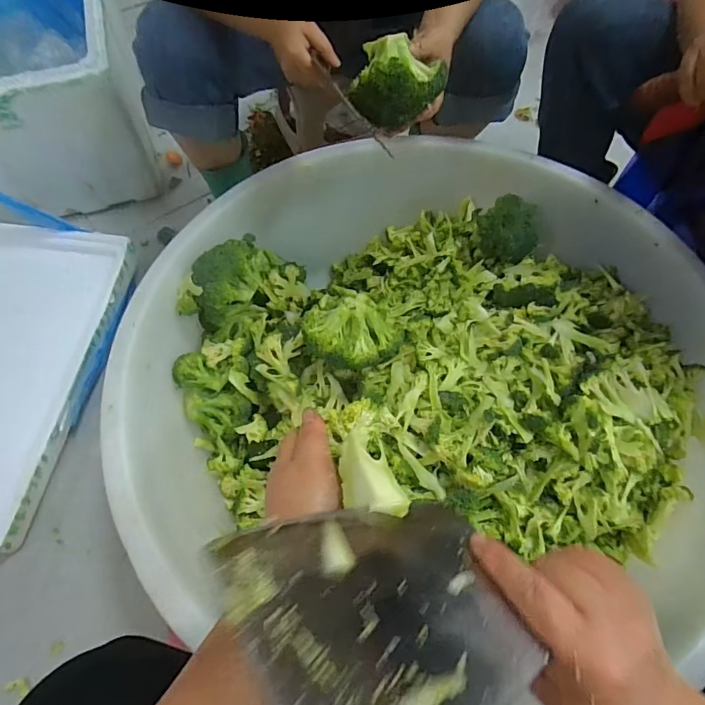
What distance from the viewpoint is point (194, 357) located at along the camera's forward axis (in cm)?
64.8

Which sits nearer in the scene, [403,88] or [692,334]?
[403,88]

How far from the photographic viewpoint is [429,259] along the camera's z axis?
2.648 feet

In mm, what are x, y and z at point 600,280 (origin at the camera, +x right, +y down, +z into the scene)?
(392, -114, 705)

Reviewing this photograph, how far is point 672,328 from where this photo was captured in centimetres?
65.6

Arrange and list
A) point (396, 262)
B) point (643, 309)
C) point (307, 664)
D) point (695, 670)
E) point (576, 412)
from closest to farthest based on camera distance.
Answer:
point (307, 664)
point (695, 670)
point (576, 412)
point (643, 309)
point (396, 262)

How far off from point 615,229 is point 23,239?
42.74 inches

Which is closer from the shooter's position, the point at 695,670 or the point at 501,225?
the point at 695,670

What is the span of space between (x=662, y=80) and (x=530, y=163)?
0.804 feet

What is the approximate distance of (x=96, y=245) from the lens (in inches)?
35.78

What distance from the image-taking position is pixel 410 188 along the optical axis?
821 mm

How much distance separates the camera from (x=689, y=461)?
23.57 inches

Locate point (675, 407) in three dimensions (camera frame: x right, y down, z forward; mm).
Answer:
(426, 72, 590)

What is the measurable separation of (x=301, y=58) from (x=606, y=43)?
414mm

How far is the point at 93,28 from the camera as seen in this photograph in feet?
2.851

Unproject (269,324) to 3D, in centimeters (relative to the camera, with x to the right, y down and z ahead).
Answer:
(-12.5, -4.3, 67.3)

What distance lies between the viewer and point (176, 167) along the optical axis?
1.085m

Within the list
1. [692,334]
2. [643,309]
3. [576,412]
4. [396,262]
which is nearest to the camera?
[576,412]

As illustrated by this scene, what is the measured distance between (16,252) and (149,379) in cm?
56.0

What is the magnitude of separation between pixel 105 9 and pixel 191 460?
925 millimetres

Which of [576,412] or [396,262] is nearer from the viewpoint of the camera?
[576,412]

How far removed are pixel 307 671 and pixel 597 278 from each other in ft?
2.425

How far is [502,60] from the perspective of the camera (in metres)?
0.666
